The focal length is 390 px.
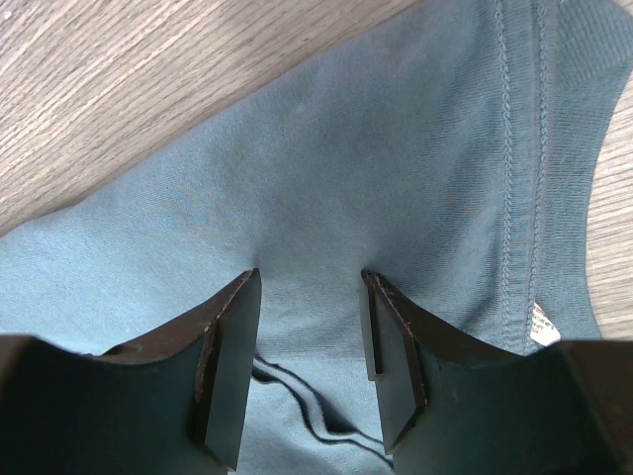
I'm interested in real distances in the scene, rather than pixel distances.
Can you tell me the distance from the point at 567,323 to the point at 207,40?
161mm

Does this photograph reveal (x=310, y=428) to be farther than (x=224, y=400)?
Yes

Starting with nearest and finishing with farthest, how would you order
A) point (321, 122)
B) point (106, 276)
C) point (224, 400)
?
point (224, 400) < point (321, 122) < point (106, 276)

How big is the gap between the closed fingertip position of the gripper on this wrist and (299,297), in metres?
0.016

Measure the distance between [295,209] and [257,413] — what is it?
0.382 ft

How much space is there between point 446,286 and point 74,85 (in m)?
0.166

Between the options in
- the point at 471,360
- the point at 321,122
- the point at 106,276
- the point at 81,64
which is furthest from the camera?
the point at 106,276

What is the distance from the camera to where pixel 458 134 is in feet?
0.390

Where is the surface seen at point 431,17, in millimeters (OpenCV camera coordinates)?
(31, -61, 106)

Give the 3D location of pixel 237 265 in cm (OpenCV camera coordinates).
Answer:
(-3.4, 1.2, 16.4)

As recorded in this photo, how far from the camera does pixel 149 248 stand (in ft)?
0.555

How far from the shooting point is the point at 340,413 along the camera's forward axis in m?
0.189

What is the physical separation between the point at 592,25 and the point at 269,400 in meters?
0.191

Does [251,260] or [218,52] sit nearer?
[218,52]

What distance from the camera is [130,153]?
0.161m

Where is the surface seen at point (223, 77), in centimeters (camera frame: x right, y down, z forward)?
(-3.3, -5.6, 13.5)

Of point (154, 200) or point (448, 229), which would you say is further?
point (154, 200)

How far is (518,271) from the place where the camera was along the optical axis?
0.439ft

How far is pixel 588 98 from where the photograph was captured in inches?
4.26

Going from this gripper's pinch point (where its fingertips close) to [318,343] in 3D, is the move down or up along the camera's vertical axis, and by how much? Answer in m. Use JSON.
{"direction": "down", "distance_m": 0.029}

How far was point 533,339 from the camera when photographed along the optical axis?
142mm

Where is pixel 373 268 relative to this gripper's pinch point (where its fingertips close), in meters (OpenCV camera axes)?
(0.024, -0.006, 0.001)

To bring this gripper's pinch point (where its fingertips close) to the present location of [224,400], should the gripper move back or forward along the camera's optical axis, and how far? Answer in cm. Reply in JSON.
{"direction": "back", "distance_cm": 5.5}

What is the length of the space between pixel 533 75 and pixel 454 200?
0.042 m

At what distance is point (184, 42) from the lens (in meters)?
0.134

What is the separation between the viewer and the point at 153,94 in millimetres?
146

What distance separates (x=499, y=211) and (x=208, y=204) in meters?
0.106
